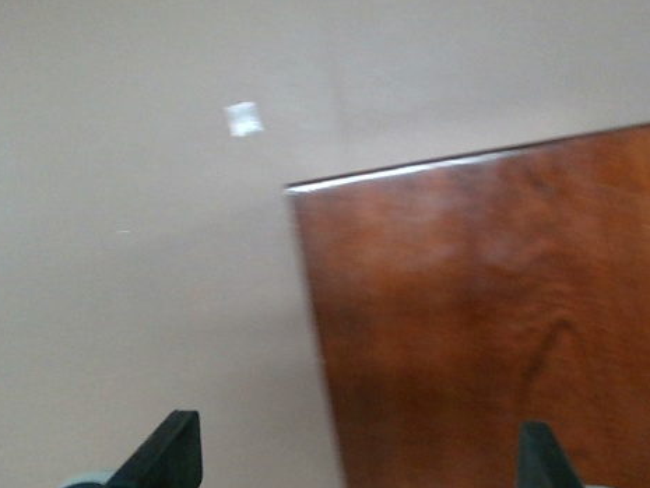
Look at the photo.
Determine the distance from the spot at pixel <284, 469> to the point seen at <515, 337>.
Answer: 344 millimeters.
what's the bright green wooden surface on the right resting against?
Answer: it's reddish-brown, not bright green
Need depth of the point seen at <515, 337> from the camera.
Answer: 337 millimeters.
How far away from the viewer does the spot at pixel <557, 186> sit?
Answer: 326 millimeters.
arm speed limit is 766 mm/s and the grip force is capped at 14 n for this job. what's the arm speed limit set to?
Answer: the arm speed limit is 766 mm/s.
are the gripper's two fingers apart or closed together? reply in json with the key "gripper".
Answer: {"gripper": "apart"}
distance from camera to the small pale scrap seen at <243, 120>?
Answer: 546 millimeters.
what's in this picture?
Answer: a blurry view of a glossy reddish-brown wooden panel or surface against a plain greyish-beige background, with a small pale patch nearby and dark gripper tips at the bottom edge.
